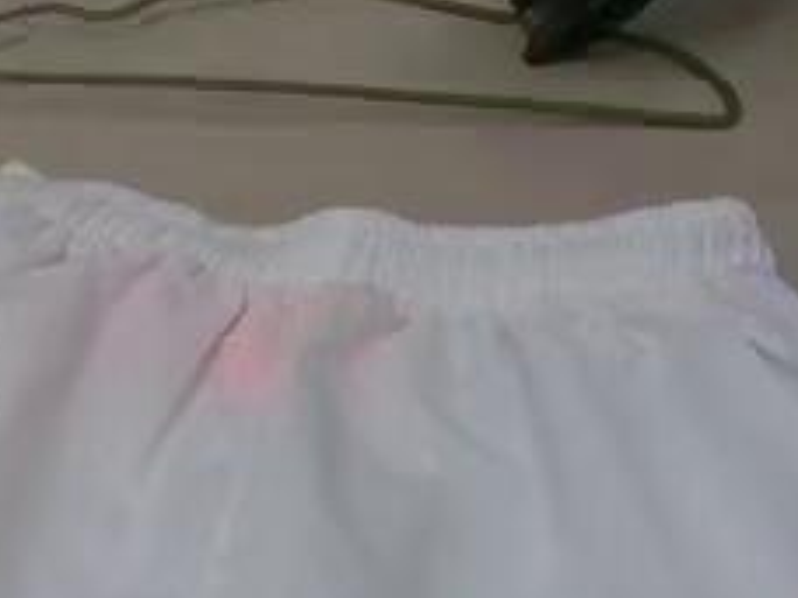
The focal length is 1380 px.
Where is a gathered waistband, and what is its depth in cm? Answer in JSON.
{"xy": [663, 250], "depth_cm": 35.0}
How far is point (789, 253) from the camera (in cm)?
38.0
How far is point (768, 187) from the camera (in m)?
0.404
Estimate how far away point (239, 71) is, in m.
0.478
